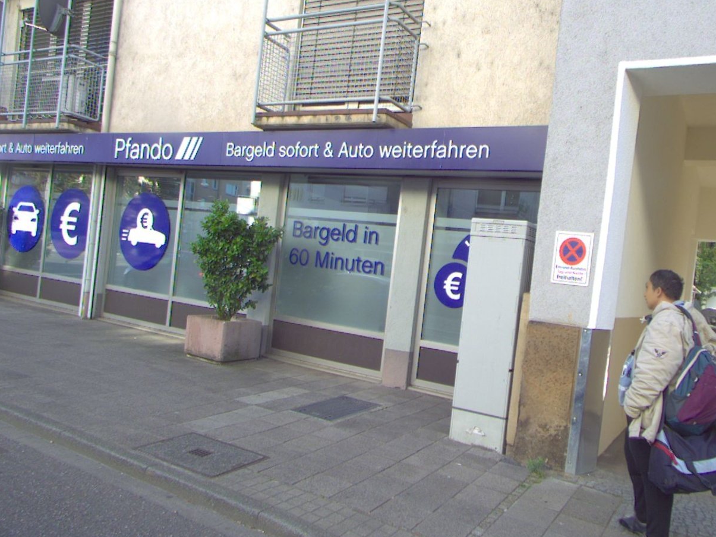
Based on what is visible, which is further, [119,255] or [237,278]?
[119,255]

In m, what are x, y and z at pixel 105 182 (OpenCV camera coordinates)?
(-4.07, -1.34, 10.08)

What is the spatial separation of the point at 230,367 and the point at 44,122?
567 centimetres

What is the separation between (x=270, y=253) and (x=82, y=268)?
4.80m

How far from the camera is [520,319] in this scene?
4793 millimetres

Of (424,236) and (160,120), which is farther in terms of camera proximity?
(160,120)

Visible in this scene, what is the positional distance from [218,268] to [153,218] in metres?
2.76

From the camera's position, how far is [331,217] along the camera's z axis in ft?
24.9

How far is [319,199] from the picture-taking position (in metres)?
8.74

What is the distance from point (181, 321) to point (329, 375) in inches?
115

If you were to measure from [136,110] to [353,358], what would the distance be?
555 cm

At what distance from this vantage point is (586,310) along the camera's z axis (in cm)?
441

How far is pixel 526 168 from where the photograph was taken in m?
5.69

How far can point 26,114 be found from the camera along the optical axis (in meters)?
10.4

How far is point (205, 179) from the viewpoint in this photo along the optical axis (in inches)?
405

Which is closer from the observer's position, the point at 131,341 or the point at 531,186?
the point at 531,186

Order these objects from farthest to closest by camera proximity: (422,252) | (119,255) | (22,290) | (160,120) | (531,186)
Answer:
(22,290)
(119,255)
(160,120)
(422,252)
(531,186)

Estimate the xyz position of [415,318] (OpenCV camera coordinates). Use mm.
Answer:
(675, 568, 6849)

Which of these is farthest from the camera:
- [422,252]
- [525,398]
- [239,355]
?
[239,355]

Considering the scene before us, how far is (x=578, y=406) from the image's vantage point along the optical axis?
14.3ft

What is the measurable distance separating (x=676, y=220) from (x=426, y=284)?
462cm

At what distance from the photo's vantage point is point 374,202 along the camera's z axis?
10435 mm

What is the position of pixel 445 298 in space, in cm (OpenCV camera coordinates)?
(102, 33, 672)
